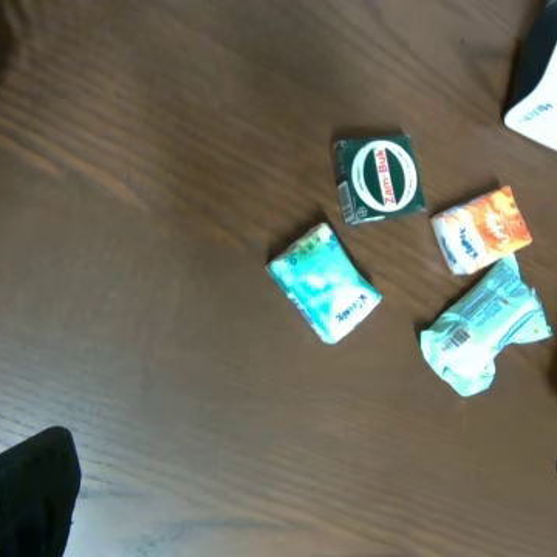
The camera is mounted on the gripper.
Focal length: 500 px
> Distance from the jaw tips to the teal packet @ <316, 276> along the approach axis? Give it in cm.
approx. 25 cm
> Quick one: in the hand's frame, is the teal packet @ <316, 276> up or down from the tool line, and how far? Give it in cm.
8 cm down
